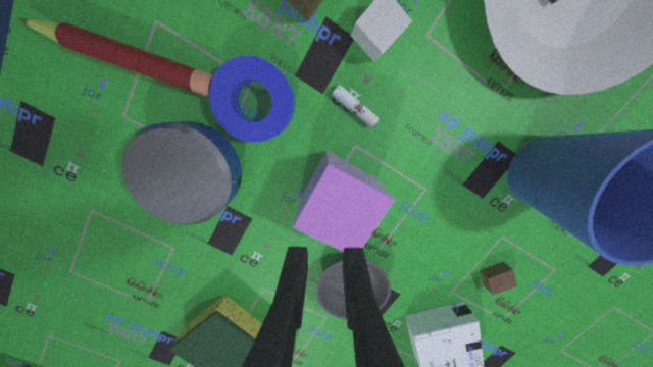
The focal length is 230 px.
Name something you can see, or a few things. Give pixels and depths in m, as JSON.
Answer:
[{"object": "cup", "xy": [579, 182], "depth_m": 0.150}, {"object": "can", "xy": [181, 171], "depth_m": 0.177}, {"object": "block", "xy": [342, 204], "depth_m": 0.166}, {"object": "bowl", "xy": [335, 289], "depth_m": 0.252}, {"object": "battery", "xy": [355, 106], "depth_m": 0.189}, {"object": "cube", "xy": [380, 27], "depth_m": 0.157}]

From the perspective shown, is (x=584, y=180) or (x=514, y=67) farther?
(x=514, y=67)

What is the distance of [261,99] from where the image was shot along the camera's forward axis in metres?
0.195

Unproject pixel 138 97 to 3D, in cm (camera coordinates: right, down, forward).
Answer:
(-15.9, -7.3, 19.3)

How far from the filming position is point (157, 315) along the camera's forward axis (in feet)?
0.861

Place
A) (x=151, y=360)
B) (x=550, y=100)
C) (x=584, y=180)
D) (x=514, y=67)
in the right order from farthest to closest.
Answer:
(x=151, y=360)
(x=550, y=100)
(x=514, y=67)
(x=584, y=180)

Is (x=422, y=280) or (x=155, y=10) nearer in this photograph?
(x=155, y=10)

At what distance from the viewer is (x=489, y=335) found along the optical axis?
0.283 meters

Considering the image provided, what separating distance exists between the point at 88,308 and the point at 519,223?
479mm

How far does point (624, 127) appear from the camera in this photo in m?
0.210

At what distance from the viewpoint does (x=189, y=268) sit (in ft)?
0.802

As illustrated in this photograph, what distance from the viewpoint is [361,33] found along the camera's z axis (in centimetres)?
16.2

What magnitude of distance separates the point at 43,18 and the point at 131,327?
309mm

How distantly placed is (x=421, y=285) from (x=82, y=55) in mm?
381

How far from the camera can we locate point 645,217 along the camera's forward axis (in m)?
0.171

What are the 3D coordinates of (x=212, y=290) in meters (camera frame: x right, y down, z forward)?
(-0.126, 0.118, 0.253)

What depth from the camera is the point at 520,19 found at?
0.178 m

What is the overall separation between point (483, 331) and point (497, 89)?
0.281 meters
